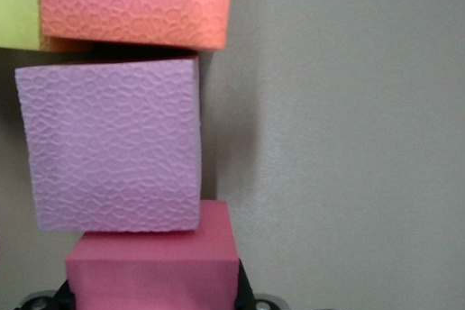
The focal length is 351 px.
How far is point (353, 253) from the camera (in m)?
0.196
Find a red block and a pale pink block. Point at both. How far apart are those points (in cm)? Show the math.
Red block: pixel (154, 289), depth: about 12.2 cm
Pale pink block: pixel (109, 145), depth: about 11.9 cm
Difference in the image plane: about 5.3 cm
Depth difference = 12.2 - 11.9 = 0.3 cm
Distance = sqrt(difference in the image plane^2 + depth difference^2) = sqrt(5.3^2 + 0.3^2) = 5.3 cm
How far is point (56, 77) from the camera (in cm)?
11.3
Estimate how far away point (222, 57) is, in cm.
17.0
